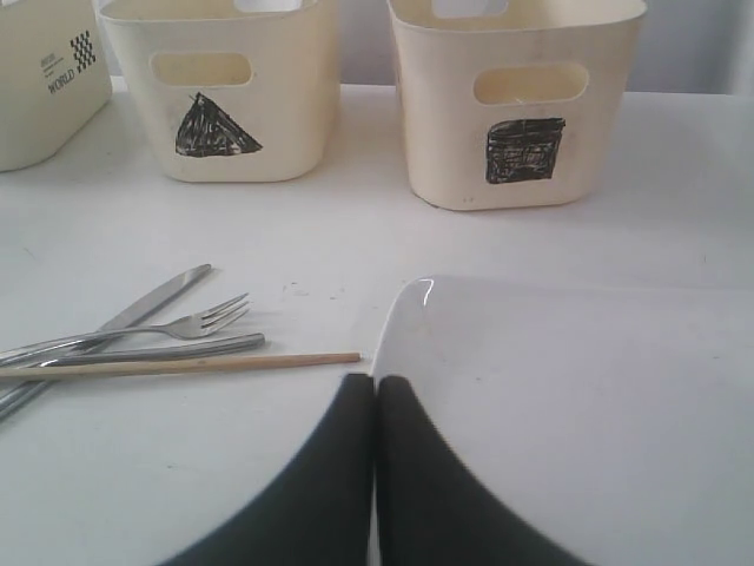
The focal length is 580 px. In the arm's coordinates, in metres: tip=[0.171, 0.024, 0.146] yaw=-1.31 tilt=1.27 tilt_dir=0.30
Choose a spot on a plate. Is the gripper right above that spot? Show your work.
Plate: at (566, 402)
Going straight down, the gripper lands: below the image
Offset right in the image ≈ 0.091 m
Offset up in the image ≈ 0.133 m
Image right, in the arm's axes = (cos(yaw), sin(yaw)) = (cos(-1.31), sin(-1.31)) = (0.258, -0.966)
Image up, in the arm's axes = (-sin(yaw), cos(yaw)) = (0.966, 0.258)
Move = offset right × image right + offset up × image up = 0.091 × (0.258, -0.966) + 0.133 × (0.966, 0.258) = (0.152, -0.054) m
Goal = tip + move = (0.171, 0.024) + (0.152, -0.054) = (0.323, -0.030) m
Length of the move = √(0.152² + (-0.054)²) = 0.161 m
Lined up (within 0.02 m)? 0.161 ≥ 0.02, so no
